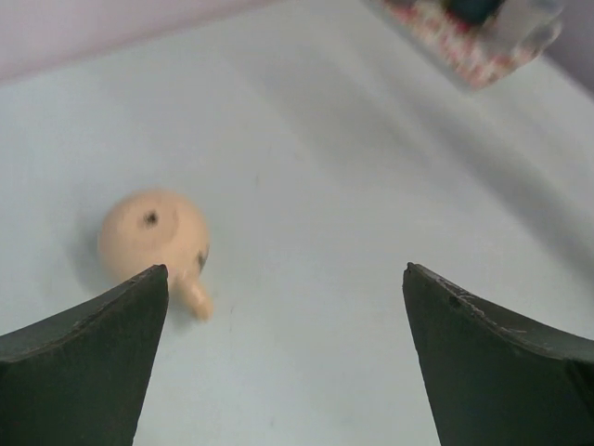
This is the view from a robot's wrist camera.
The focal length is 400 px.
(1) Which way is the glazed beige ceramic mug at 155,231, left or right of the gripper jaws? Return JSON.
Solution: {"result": "left"}
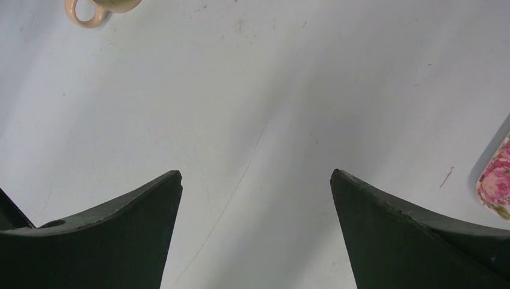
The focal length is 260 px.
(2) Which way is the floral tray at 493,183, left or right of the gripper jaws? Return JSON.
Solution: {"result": "right"}
